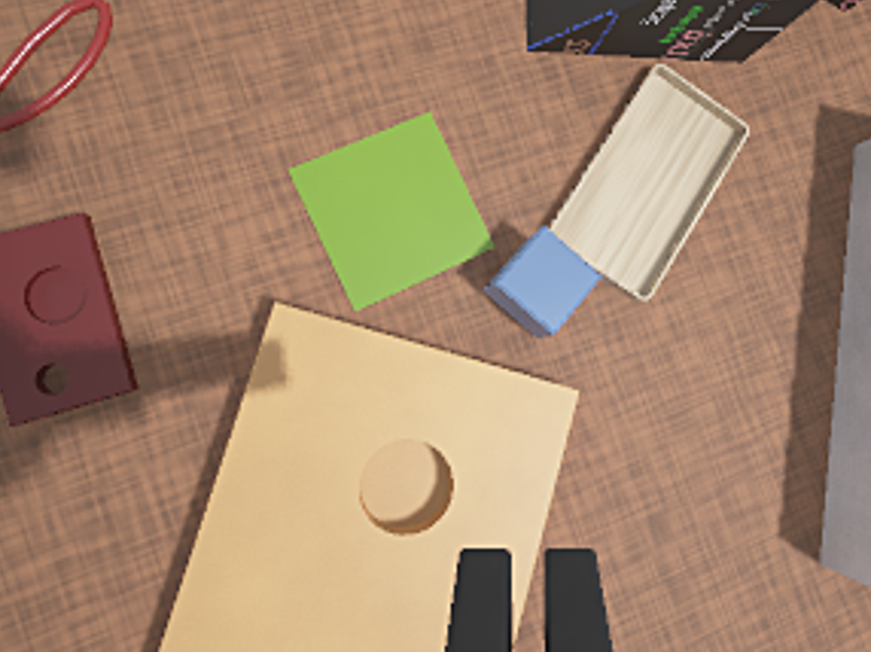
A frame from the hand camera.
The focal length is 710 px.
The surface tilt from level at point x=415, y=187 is 0°.
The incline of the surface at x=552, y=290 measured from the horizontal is 0°.
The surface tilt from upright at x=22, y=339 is 90°.
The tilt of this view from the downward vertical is 6°.
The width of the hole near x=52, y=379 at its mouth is 0.5 in.
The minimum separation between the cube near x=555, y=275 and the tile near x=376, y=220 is 0.3 in.
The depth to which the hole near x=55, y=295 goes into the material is 0.2 in.
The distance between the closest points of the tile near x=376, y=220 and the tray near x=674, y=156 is 1.0 in.
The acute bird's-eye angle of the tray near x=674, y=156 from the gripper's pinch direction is 57°.
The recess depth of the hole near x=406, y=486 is 0.6 in.
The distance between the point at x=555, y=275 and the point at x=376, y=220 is 3.3 in.
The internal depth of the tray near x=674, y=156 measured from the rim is 0.3 in.
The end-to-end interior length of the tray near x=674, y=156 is 3.9 in.
